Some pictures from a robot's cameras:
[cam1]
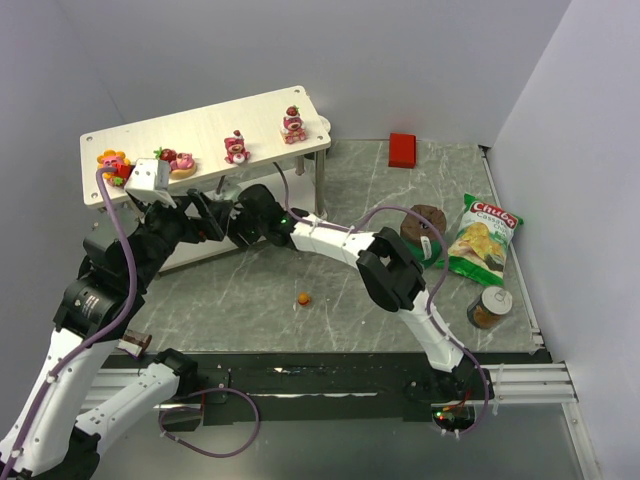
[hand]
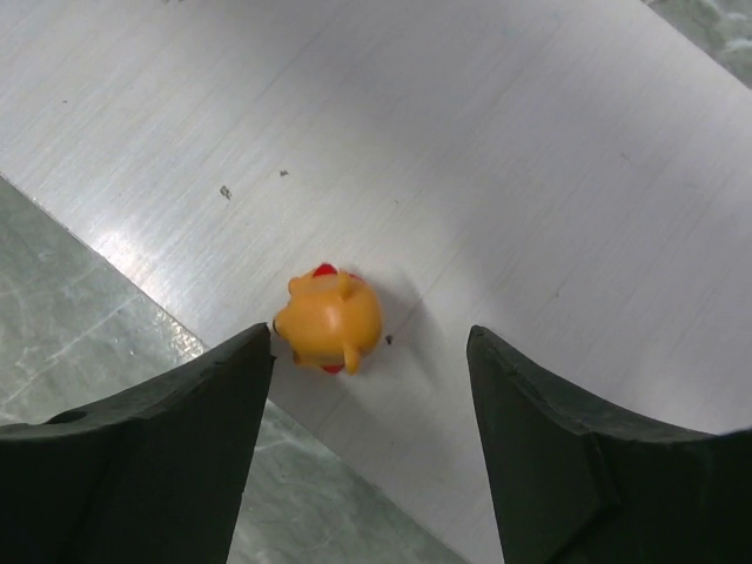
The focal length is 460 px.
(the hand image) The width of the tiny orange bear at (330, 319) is 3.0 centimeters.
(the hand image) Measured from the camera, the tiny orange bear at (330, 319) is 12.7 centimeters away.
